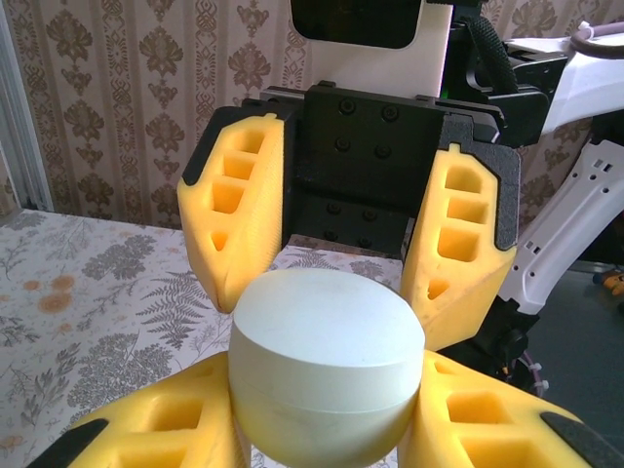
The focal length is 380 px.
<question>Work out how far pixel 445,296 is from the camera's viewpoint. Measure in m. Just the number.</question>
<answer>0.094</answer>
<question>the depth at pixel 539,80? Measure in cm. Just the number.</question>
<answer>22.9</answer>
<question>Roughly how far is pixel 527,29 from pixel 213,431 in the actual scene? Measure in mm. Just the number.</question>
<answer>707</answer>
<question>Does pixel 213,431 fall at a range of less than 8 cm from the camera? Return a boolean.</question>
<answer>true</answer>
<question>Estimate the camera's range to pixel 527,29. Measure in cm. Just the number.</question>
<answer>57.4</answer>
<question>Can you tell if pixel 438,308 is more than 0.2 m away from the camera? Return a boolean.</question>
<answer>false</answer>
